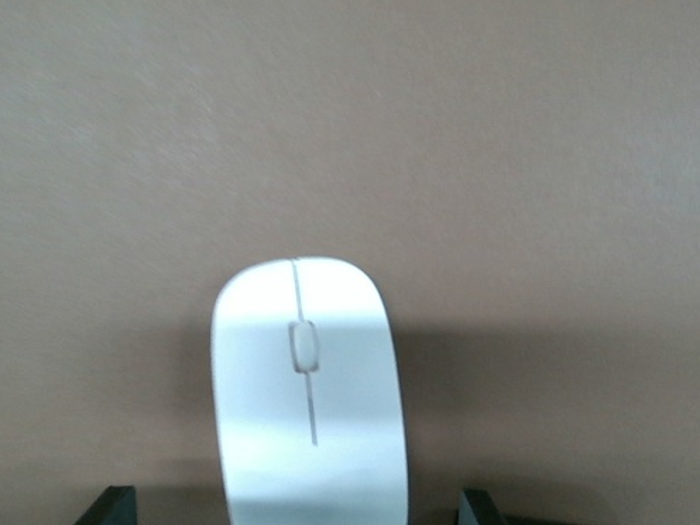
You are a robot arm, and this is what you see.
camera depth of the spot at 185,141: 7.1 in
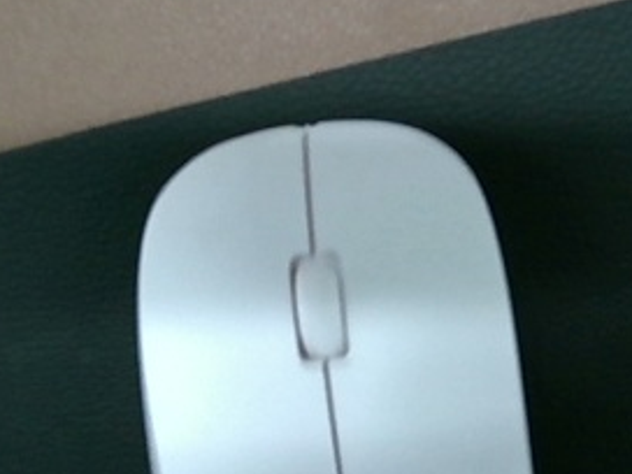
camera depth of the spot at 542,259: 5.9 in
